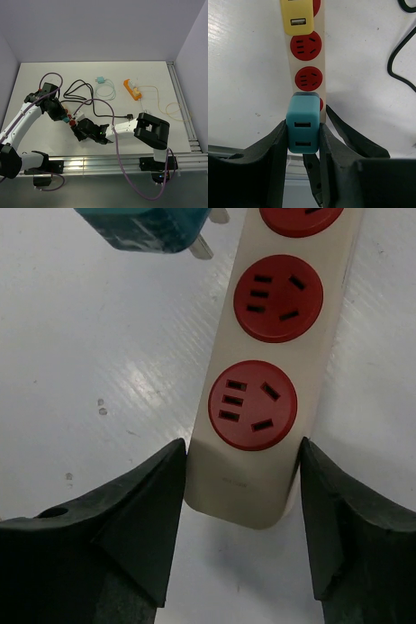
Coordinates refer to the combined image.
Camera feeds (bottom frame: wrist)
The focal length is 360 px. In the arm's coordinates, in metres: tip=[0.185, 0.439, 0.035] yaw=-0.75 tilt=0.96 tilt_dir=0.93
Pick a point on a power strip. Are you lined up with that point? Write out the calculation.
Power strip: at (270, 354)
Where the gripper would land if lowered vertically: (242, 450)
Error right in the picture: about 0.013 m
Error up in the picture: about 0.039 m
Picture right, in the arm's axes = (cos(yaw), sin(yaw)) = (cos(-0.75), sin(-0.75)) = (0.732, -0.682)
Picture up, in the arm's axes = (-sin(yaw), cos(yaw)) = (0.682, 0.732)
Move = error right * picture right + error up * picture up = 0.013 * (0.732, -0.682) + 0.039 * (0.682, 0.732) = (0.036, 0.020) m
Goal = tip + move = (0.185, 0.439) + (0.036, 0.020) = (0.221, 0.459) m
Distance to move = sqrt(0.036^2 + 0.020^2) = 0.041 m
Lined up (within 0.02 m)? 0.041 >= 0.02, so no
